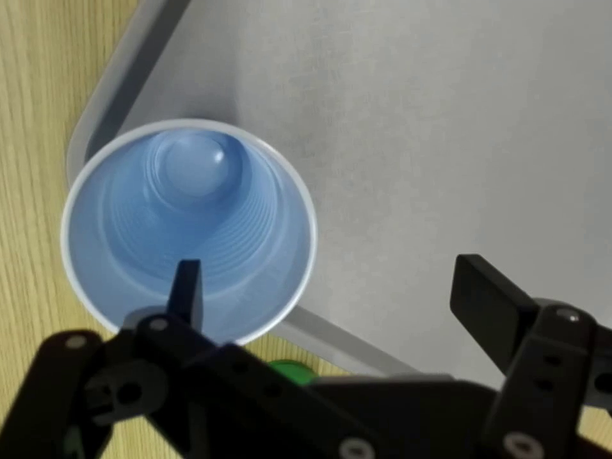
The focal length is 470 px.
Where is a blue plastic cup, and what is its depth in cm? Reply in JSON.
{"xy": [188, 192], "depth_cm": 28.7}
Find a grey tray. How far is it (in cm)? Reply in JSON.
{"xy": [447, 109], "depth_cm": 27.7}
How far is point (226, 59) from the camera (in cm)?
25.9
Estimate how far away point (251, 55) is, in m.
0.259
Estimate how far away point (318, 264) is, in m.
0.312
